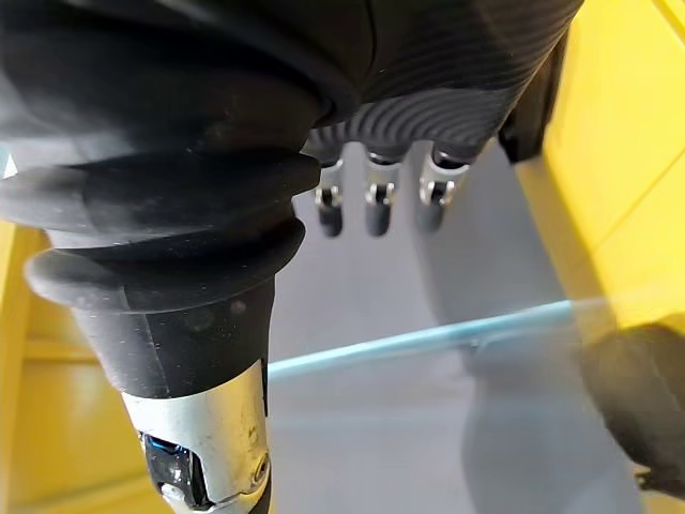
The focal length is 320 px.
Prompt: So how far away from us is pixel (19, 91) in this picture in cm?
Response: 4.2 cm

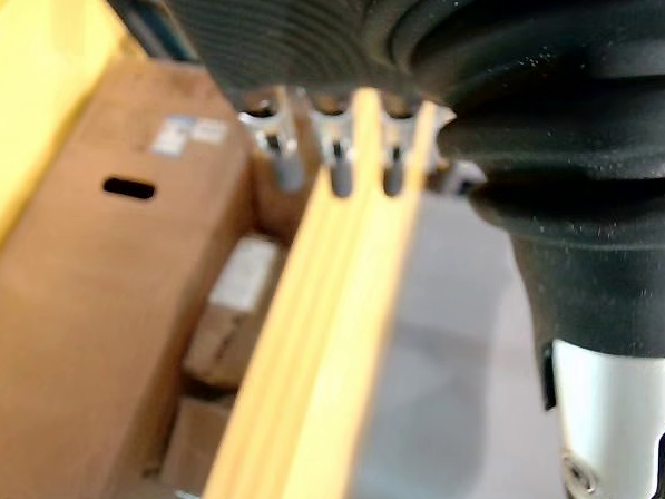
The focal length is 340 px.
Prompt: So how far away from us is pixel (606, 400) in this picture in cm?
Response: 5.6 cm

